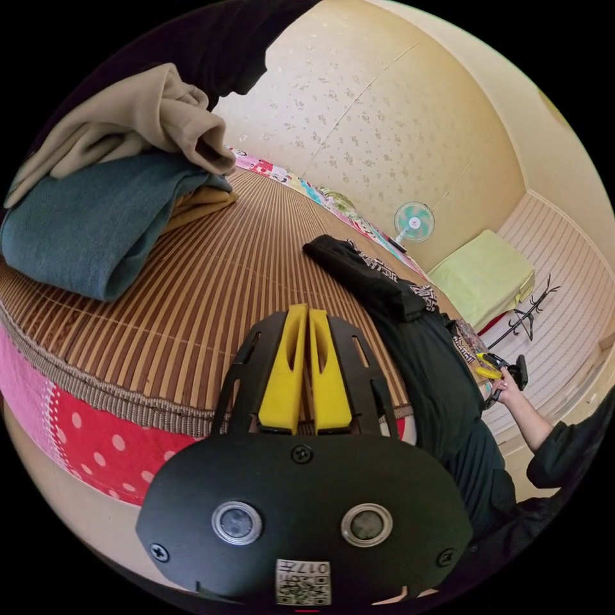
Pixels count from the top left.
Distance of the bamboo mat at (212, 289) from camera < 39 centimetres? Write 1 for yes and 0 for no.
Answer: 1
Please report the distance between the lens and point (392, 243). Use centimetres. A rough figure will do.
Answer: 162 centimetres.
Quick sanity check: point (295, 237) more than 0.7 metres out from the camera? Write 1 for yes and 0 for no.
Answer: 0
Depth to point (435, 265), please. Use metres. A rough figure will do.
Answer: Around 2.21 metres.
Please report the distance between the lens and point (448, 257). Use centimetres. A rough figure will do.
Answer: Its depth is about 210 centimetres.
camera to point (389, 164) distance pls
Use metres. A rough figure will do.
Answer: Estimated at 1.28 metres.
